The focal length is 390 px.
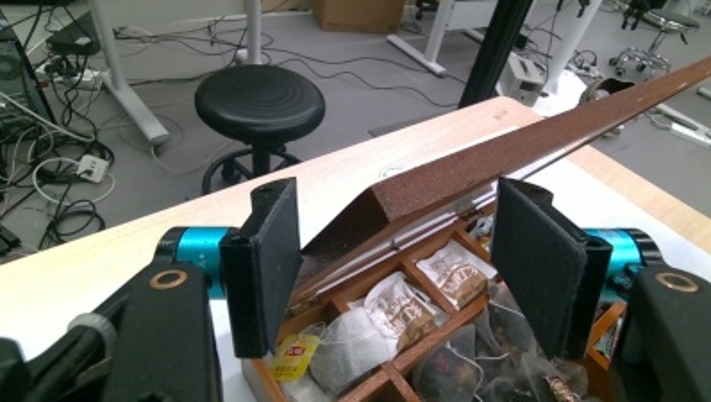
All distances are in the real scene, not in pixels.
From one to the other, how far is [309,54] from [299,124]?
1307 mm

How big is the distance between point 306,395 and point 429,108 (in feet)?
5.803

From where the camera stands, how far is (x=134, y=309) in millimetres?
61

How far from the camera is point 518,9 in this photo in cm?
117.2

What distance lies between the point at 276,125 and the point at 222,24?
164.1 cm

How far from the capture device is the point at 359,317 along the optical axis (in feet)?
0.814

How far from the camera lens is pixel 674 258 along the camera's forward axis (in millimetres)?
420

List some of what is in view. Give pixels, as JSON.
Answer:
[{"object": "lid", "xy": [536, 142]}]

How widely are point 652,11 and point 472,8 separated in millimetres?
1269

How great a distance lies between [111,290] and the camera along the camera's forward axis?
31.0 centimetres

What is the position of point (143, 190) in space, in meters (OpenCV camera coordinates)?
(-0.677, -0.034, 1.249)

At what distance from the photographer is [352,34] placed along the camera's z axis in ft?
7.660

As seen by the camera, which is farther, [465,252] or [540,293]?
[465,252]

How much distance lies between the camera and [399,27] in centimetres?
247.3

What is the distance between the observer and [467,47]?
2.492 meters

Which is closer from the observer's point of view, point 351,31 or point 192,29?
point 192,29

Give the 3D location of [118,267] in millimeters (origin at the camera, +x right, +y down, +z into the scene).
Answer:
(-199, 56, 327)

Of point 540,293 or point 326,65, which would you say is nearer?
point 540,293
